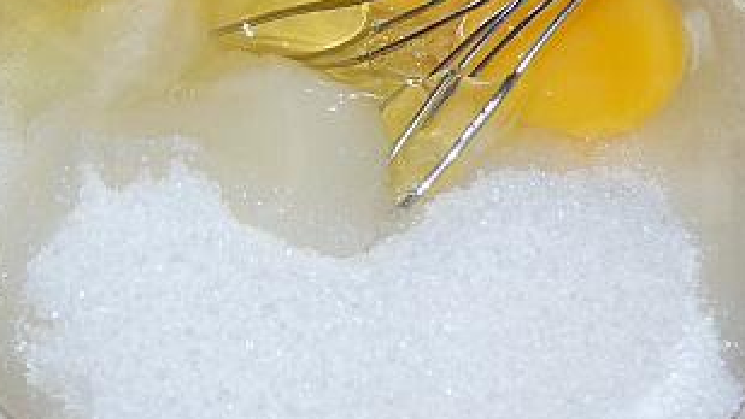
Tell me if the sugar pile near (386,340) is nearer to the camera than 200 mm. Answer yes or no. no
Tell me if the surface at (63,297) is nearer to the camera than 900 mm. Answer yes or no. yes
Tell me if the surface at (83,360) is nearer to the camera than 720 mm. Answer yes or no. yes
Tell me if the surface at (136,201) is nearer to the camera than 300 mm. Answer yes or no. no
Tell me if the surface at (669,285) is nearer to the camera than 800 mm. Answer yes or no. yes
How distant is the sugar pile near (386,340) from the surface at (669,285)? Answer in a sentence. Taking depth into account, the surface at (669,285) and the sugar pile near (386,340) are 5.1 cm apart.
